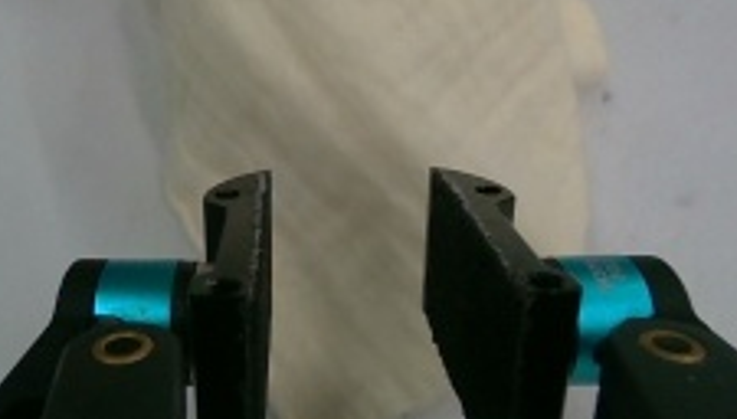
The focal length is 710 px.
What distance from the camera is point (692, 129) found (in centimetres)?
17.1

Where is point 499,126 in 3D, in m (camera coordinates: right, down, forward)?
(0.026, -0.017, 0.151)

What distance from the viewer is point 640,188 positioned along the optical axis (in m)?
0.16

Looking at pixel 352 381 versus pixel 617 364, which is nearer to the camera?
pixel 617 364

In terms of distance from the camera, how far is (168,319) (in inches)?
3.06

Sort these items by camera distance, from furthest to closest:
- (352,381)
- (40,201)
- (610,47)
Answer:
(610,47)
(40,201)
(352,381)

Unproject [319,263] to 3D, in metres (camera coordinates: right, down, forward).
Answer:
(-0.010, 0.010, 0.136)

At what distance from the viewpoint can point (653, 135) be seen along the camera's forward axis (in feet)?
0.55

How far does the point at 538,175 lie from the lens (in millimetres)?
148

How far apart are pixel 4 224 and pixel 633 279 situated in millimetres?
126

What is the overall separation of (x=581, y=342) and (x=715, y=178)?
3.97 inches

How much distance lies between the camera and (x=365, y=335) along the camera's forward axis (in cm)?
12.8

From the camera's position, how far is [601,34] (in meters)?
0.18

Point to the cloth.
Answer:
(371, 60)

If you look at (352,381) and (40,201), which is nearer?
(352,381)

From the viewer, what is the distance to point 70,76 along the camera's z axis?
17.3 centimetres

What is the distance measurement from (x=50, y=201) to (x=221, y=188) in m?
0.07

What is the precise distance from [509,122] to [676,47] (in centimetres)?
6.1
